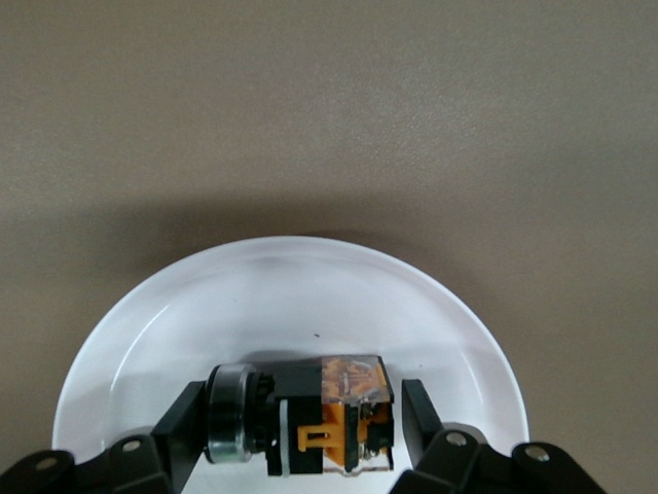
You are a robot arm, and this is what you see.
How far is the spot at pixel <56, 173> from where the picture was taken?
around 154 millimeters
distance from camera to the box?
I don't see any box in this image.
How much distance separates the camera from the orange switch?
around 134 millimeters
